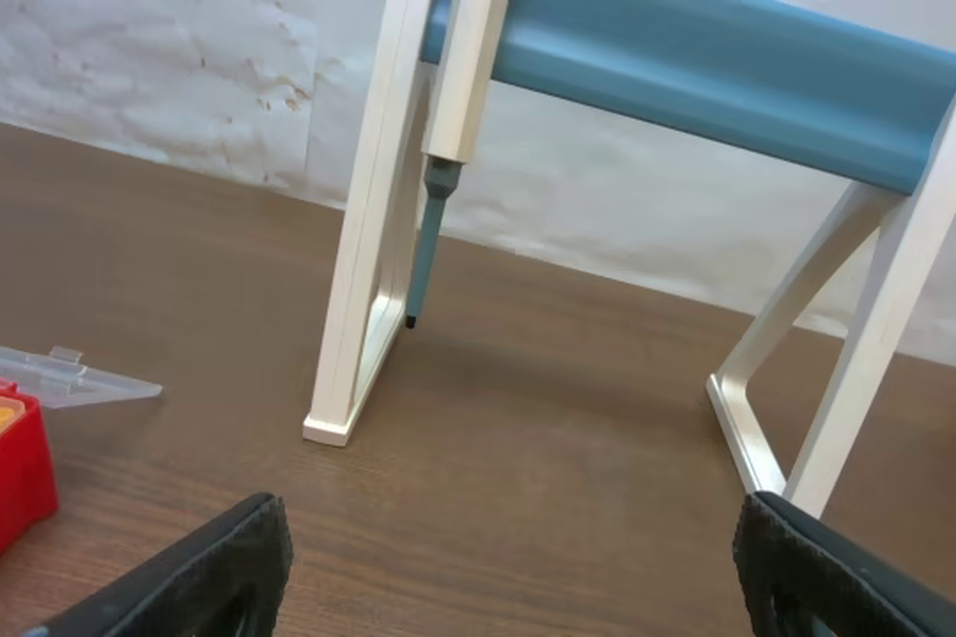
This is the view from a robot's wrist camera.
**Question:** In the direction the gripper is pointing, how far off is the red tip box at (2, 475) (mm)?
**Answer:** ~93 millimeters

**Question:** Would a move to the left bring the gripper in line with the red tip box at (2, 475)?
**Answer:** yes

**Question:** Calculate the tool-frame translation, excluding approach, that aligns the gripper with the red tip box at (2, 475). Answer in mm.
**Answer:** left by 202 millimeters; down by 86 millimeters

